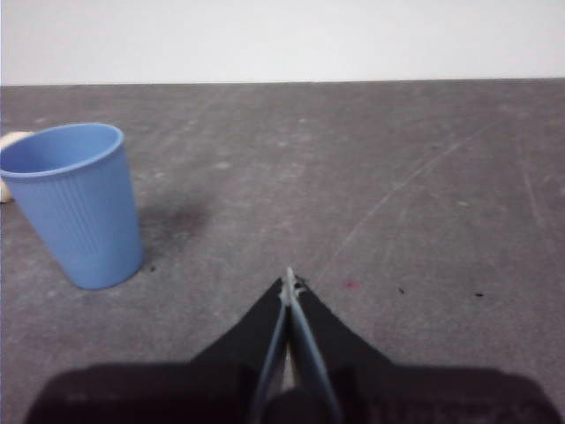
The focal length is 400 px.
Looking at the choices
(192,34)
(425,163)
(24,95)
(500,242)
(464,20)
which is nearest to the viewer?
(500,242)

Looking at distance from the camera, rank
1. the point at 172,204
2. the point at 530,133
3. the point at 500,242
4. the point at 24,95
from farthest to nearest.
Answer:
the point at 24,95, the point at 530,133, the point at 172,204, the point at 500,242

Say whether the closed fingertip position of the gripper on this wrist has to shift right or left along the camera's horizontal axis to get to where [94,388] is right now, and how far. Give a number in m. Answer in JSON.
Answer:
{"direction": "left", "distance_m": 0.026}

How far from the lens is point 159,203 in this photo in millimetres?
406

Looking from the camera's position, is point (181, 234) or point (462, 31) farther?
point (462, 31)

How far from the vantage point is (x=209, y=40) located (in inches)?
27.65

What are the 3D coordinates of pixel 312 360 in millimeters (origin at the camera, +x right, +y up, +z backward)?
(5, -33, -88)

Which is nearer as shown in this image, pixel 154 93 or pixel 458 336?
pixel 458 336

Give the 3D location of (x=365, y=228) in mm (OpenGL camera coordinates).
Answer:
(66, -15, -349)

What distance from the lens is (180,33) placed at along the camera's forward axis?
0.70 metres

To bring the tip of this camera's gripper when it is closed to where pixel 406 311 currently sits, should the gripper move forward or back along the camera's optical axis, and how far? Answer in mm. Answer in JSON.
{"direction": "forward", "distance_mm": 136}

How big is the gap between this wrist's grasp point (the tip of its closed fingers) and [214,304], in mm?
168

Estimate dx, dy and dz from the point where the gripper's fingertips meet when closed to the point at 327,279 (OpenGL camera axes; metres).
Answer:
(0.029, -0.026, -0.166)

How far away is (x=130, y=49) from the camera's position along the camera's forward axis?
729 millimetres

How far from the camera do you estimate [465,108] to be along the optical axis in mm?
570

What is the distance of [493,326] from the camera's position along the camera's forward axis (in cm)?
25.6

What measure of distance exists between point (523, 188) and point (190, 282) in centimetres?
32.1

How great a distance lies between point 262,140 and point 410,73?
0.33 meters

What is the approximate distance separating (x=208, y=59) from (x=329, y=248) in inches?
20.84

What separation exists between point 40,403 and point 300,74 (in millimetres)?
722

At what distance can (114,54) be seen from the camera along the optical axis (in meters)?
0.74

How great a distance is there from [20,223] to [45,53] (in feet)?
1.69

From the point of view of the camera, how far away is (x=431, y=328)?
0.845ft

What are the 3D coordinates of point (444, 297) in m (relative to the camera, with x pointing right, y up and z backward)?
(0.108, -0.060, -0.278)

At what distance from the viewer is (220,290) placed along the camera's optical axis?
29.8 centimetres

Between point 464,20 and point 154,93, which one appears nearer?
point 464,20

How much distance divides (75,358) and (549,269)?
333mm
